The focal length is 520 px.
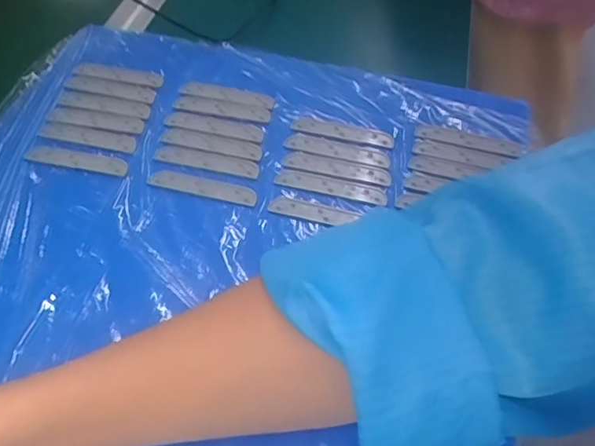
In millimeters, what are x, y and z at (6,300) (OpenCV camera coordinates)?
(-173, 46, 322)

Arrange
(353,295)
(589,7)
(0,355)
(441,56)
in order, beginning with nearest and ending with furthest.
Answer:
(353,295) < (0,355) < (589,7) < (441,56)

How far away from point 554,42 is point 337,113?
0.448m

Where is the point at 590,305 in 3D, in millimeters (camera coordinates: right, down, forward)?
(115, 32, 198)

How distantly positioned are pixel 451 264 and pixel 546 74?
2.236 ft

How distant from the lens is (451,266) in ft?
0.760

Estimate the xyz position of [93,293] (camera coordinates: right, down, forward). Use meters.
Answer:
(-0.121, 0.042, 0.318)

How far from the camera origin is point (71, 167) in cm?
38.5

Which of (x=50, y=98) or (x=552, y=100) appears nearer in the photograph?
(x=50, y=98)

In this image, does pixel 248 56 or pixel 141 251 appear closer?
pixel 141 251

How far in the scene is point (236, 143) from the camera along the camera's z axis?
395mm

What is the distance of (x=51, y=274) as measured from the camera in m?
0.329

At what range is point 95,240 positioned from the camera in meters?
0.342

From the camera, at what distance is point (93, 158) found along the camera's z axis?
1.277 ft

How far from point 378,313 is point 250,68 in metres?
0.300

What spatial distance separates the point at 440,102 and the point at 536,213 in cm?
21.0

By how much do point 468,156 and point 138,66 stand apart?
11.19 inches

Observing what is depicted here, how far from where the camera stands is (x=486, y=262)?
23.0 cm

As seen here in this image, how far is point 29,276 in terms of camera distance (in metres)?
0.330

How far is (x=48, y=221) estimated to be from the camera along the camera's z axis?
356 mm

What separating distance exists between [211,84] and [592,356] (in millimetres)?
344

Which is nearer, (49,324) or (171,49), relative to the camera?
(49,324)

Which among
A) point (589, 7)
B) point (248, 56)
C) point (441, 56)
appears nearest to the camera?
point (248, 56)
